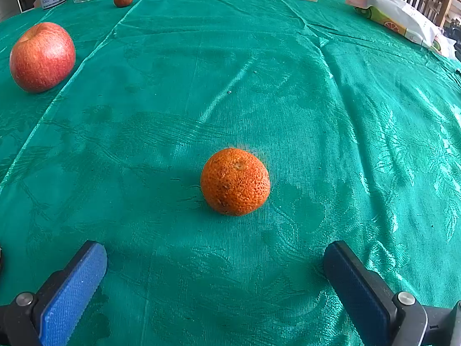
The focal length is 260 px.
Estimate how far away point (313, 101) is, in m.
0.178
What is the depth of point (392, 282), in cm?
9.7
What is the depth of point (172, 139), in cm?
15.5
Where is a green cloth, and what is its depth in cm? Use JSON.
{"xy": [213, 318], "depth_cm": 9.5}
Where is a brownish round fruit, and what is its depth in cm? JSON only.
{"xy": [234, 177], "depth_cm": 11.0}
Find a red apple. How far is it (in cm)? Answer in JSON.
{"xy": [42, 58], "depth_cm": 16.5}
